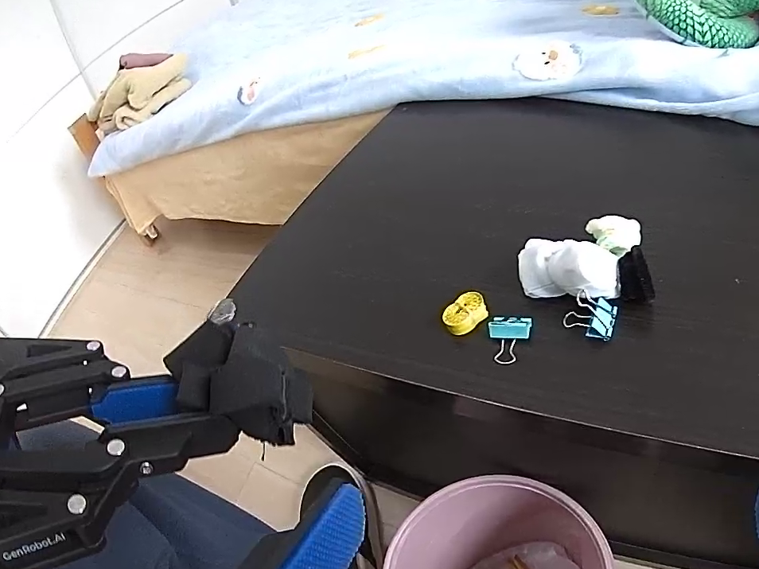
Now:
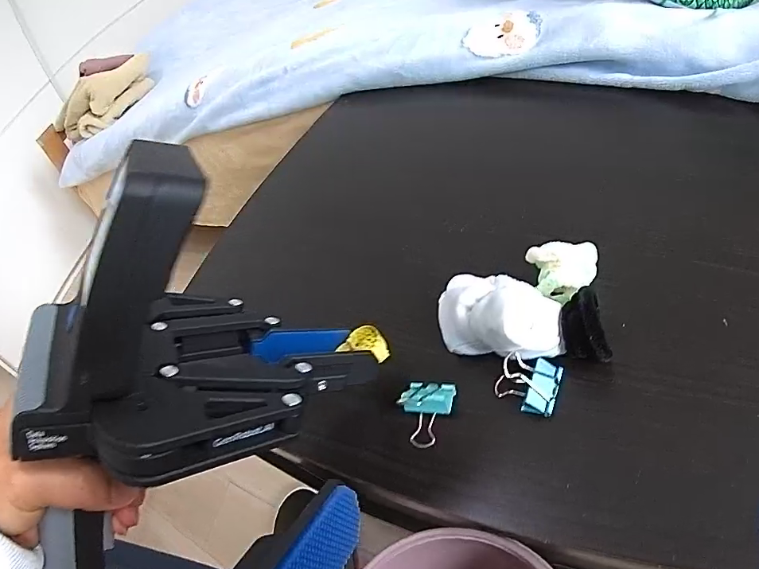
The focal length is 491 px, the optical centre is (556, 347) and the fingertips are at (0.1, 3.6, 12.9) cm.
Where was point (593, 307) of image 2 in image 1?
[643, 259]
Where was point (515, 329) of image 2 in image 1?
[587, 270]
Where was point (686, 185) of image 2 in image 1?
[703, 186]
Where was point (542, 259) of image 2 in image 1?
[600, 228]
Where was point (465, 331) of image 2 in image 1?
[543, 276]
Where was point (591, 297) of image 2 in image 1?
[641, 253]
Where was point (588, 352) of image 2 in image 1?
[638, 294]
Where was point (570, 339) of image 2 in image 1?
[625, 283]
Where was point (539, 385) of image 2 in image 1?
[601, 316]
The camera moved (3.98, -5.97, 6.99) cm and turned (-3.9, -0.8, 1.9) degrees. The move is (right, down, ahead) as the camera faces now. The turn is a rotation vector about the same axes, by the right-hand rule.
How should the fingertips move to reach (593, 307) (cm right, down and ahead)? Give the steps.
In image 1: (643, 259)
Lens distortion: small
Without the rotation = (643, 259) rotated by (3.9, 0.8, -1.9) degrees = (648, 221)
Shift in y = 221 - 307 = -86 px
Pixels from centre = 221 - 347 = -126 px
Depth = (focal length * move down - pixels from centre * move ahead) / shift = (491 * (-5.97) - (-126) * 6.99) / (-86) = (-2931.27 - (-880.74)) / (-86) = -2050.53 / (-86) = 23.8 cm
Right of the camera = (x - centre x) * depth / focal length = (593 - 556) * 23.8 / 491 = 1.8 cm
Down from the camera = (y - centre y) * depth / focal length = (307 - 347) * 23.8 / 491 = -1.9 cm
From the fingertips = (right, down, depth) - fingertips = (1.8, -1.9, 23.8) - (0.1, 3.6, 12.9) = (1.7, -5.5, 10.9) cm
Would closing now pinch that exact spot? no
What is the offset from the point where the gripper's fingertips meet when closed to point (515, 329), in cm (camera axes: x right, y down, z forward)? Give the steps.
In image 1: (587, 270)
Lens distortion: small
Without the rotation = (587, 270) rotated by (3.9, 0.8, -1.9) degrees = (591, 234)
Shift in y = 234 - 329 = -95 px
Pixels from centre = 234 - 347 = -113 px
Depth = (focal length * move down - pixels from centre * move ahead) / shift = (491 * (-5.97) - (-113) * 6.99) / (-95) = (-2931.27 - (-789.87)) / (-95) = -2141.4 / (-95) = 22.5 cm
Right of the camera = (x - centre x) * depth / focal length = (515 - 556) * 22.5 / 491 = -1.9 cm
Down from the camera = (y - centre y) * depth / focal length = (329 - 347) * 22.5 / 491 = -0.8 cm
From the fingertips = (right, down, depth) - fingertips = (-1.9, -0.8, 22.5) - (0.1, 3.6, 12.9) = (-2.0, -4.4, 9.6) cm
Would closing now pinch that exact spot? no
